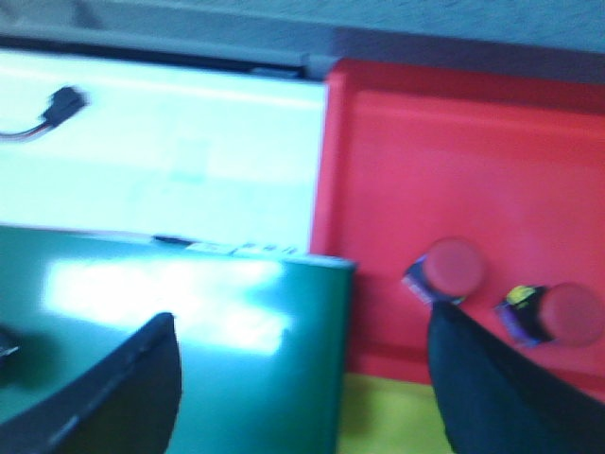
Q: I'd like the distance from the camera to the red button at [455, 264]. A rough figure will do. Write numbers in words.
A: Twenty-nine centimetres.
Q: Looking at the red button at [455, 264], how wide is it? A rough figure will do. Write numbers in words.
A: Four centimetres.
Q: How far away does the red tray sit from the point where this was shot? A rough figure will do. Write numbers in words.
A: Thirty-nine centimetres.
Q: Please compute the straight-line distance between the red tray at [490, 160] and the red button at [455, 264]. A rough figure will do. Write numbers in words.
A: Fourteen centimetres.
